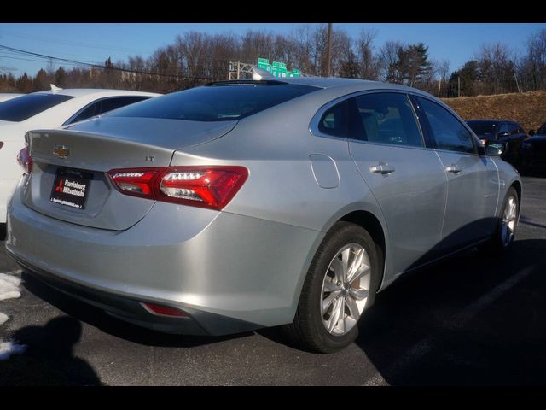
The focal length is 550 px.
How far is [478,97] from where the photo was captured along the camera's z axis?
43250 millimetres

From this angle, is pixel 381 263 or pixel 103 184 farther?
pixel 381 263

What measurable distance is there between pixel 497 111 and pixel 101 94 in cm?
3961

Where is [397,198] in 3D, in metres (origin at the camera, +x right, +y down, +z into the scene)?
(0.81, -0.04, 3.58)

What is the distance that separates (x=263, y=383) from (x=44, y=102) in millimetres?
4408

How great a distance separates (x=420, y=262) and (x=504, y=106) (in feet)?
134

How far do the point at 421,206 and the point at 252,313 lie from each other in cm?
170

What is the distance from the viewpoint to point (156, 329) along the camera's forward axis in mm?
2623

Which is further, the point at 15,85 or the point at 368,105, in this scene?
the point at 15,85

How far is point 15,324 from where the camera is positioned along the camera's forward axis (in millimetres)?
3453

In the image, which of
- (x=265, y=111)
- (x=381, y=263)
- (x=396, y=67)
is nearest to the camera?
(x=265, y=111)

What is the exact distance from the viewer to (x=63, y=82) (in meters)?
65.9

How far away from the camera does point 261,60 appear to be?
3572cm

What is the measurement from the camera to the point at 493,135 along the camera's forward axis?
52.3 ft

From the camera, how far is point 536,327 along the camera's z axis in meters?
3.78

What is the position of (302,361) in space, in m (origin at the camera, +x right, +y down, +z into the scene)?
(0.17, 0.89, 3.12)

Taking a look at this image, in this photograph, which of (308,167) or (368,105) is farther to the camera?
(368,105)

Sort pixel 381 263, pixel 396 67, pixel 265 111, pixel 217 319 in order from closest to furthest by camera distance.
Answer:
1. pixel 217 319
2. pixel 265 111
3. pixel 381 263
4. pixel 396 67

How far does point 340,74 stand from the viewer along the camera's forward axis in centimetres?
5669

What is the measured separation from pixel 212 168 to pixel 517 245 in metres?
4.90

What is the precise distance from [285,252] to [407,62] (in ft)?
221

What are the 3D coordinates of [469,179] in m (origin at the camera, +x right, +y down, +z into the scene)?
(1.64, -0.21, 4.59)

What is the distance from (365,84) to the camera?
3.89 m
